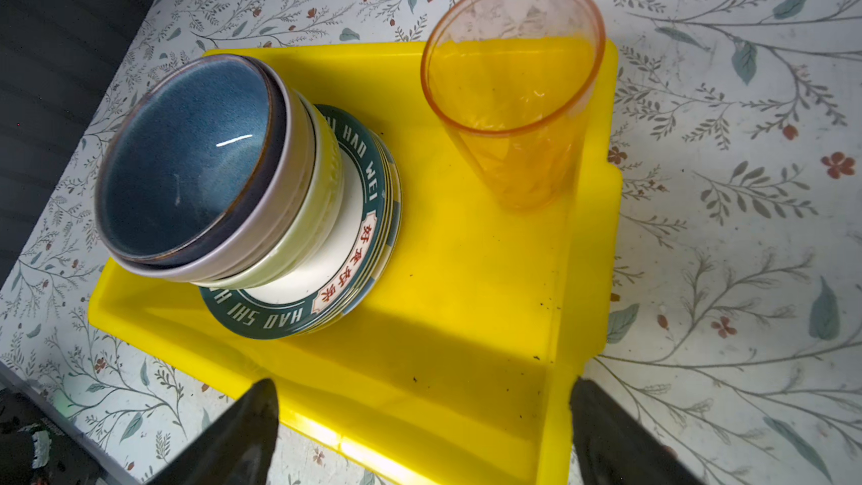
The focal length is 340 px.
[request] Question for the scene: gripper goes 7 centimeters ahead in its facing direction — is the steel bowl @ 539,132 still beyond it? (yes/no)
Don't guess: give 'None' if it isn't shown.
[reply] None
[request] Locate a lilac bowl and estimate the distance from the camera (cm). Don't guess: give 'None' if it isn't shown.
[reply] 298,173, 21.3 centimeters
